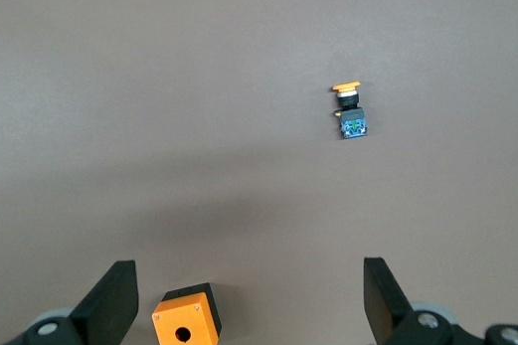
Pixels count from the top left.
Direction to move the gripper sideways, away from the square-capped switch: right.
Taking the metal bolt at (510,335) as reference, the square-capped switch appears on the left side in the photo.
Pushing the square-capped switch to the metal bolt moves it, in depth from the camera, closer
